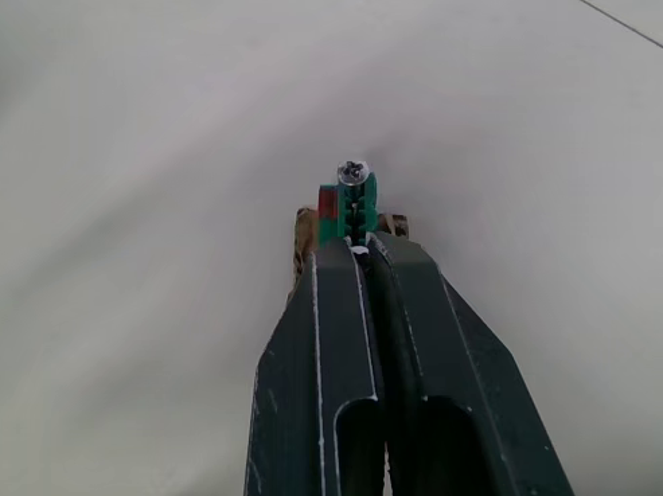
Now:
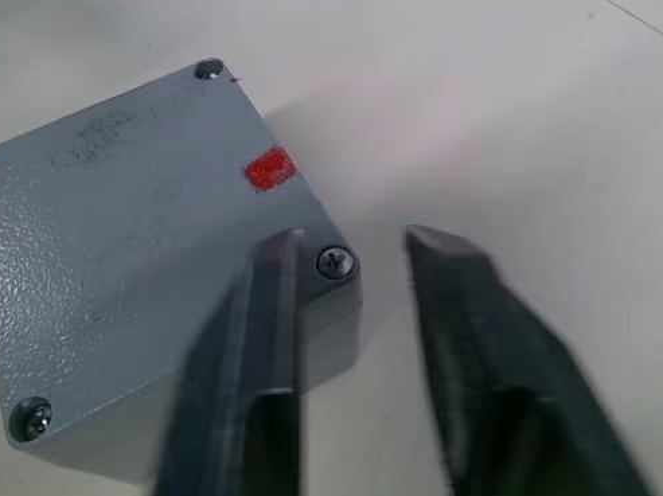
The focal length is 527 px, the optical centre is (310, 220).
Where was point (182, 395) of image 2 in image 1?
on the gripper
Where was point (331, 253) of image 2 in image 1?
moved
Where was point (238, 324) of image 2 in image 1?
on the gripper
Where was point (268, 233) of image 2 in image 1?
moved
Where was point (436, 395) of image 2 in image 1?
on the gripper
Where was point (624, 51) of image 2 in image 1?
out of view
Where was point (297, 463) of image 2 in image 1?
on the gripper
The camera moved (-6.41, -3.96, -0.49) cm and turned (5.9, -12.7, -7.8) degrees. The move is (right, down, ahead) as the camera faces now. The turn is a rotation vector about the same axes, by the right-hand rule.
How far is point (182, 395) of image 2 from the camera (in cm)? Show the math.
Match in image 1: it moves with the camera, so can't triangulate
Depth by eye ~ 6.6 cm
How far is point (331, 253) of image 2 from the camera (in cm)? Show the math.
Match in image 1: it moved, so can't triangulate
Depth by eye ~ 10.9 cm
